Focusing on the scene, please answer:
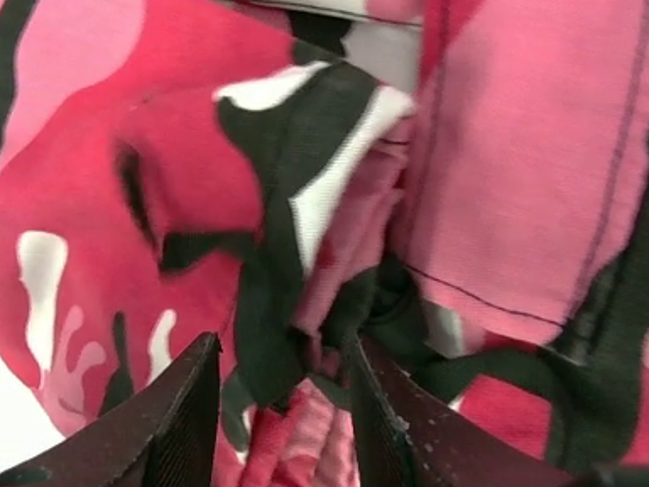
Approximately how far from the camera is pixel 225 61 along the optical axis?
0.642 feet

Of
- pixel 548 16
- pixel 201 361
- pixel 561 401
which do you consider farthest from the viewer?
pixel 561 401

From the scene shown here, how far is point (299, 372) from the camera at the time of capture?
17.0 centimetres

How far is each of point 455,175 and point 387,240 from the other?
27 millimetres

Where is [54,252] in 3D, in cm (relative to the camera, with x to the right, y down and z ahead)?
(-9.9, 0.3, 23.8)

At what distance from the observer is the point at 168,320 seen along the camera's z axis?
206mm

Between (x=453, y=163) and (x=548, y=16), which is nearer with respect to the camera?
(x=548, y=16)

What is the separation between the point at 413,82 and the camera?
186 mm

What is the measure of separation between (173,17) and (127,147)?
0.151 ft

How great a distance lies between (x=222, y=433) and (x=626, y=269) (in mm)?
110

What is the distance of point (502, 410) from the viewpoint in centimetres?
18.6

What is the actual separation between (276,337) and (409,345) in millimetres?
41

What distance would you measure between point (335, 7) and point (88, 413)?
0.17 metres

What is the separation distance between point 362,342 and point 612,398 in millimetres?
71

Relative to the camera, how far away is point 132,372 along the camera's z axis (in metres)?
0.22

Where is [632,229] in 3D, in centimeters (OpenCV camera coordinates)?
(6.9, -0.3, 15.1)

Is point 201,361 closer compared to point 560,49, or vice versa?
point 201,361

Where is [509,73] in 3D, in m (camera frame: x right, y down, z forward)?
(0.044, -0.040, 0.160)

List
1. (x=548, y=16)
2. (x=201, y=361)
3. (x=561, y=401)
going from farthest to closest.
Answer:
(x=561, y=401)
(x=548, y=16)
(x=201, y=361)

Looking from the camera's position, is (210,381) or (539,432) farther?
(539,432)

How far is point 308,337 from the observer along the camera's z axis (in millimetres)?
171

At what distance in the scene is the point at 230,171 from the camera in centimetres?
17.9

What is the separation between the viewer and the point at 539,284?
0.17 meters
